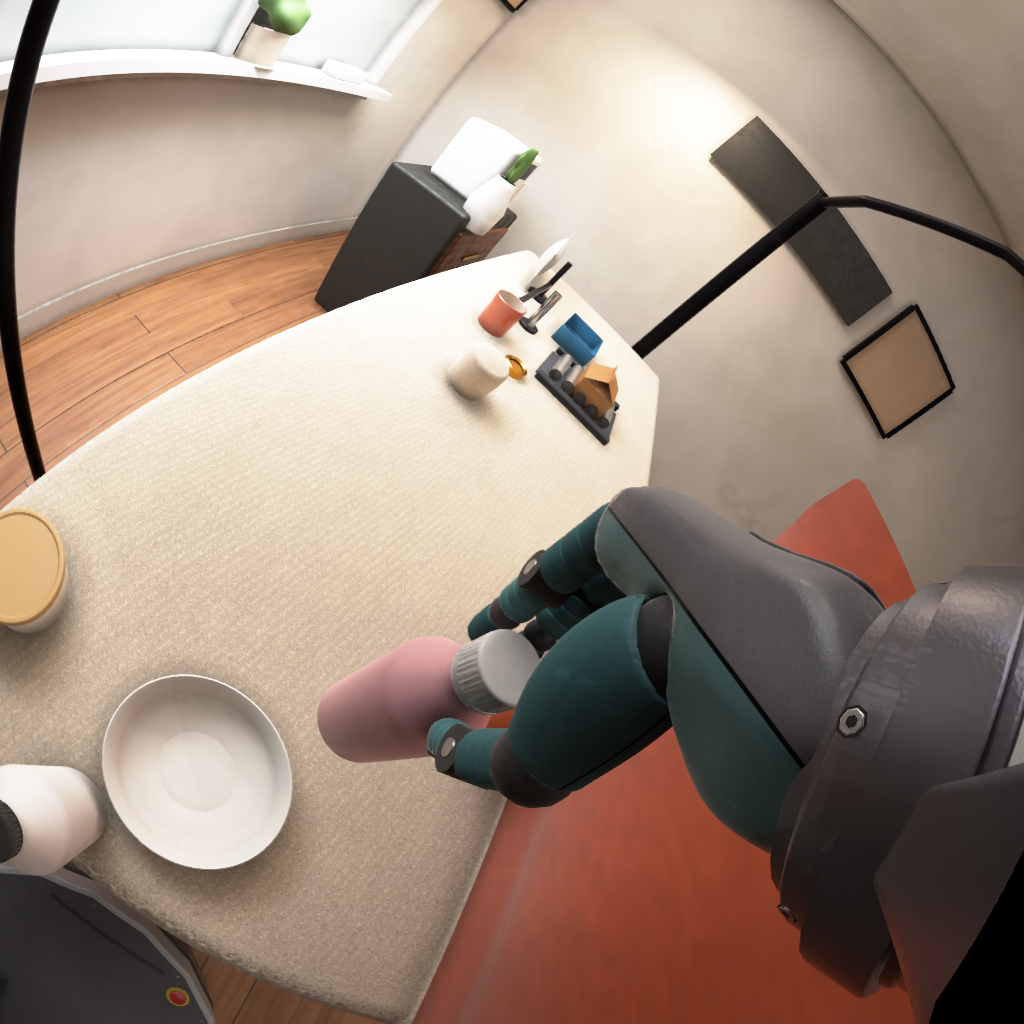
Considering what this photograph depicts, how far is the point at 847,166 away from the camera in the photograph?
1339 millimetres

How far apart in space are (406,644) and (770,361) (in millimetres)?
2591

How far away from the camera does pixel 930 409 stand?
6.039 feet

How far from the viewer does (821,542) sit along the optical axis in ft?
1.317

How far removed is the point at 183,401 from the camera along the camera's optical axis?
47.9cm

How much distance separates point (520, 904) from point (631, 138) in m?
2.687

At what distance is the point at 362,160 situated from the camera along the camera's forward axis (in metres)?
1.844

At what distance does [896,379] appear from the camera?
1836 mm

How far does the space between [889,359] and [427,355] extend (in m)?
2.497

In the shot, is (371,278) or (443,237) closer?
(443,237)

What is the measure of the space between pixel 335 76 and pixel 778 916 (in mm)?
2222

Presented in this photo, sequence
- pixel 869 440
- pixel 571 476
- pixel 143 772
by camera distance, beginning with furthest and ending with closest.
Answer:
pixel 869 440 > pixel 571 476 > pixel 143 772

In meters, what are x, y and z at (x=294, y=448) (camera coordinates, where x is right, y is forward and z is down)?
(-0.298, 0.569, -0.087)

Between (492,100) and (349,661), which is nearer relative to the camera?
(349,661)

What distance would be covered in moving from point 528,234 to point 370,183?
1.026 metres

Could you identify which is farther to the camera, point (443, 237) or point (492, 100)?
point (492, 100)

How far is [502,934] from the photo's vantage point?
31.0cm

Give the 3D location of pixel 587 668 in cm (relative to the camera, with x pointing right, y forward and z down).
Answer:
(1.4, 8.0, 2.9)

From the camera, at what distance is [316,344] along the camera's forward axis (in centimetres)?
68.6

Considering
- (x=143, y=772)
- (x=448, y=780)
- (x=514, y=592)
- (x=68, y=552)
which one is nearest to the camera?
(x=514, y=592)

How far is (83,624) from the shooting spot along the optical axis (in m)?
0.295

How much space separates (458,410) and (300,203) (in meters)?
1.932

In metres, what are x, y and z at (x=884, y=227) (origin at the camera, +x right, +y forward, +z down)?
(1.911, 1.435, -1.460)
